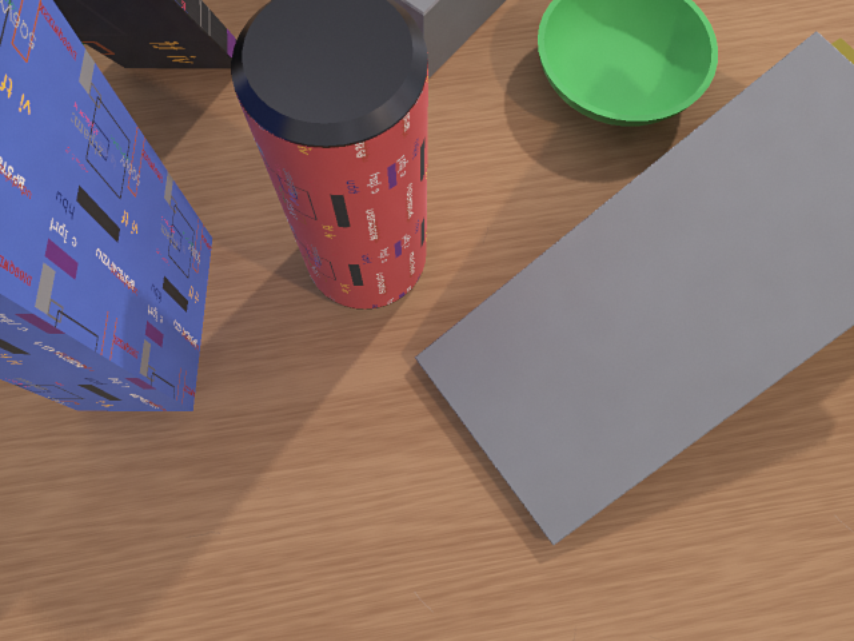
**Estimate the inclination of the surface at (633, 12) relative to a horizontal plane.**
approx. 45°

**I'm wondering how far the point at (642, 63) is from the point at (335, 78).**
approx. 214 millimeters

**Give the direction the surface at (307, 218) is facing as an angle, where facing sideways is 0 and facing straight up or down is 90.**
approx. 0°

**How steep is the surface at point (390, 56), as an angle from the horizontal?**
approx. 0°

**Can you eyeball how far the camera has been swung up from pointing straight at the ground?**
approx. 19°

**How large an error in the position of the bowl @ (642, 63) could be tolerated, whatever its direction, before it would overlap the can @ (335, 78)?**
approx. 86 millimeters

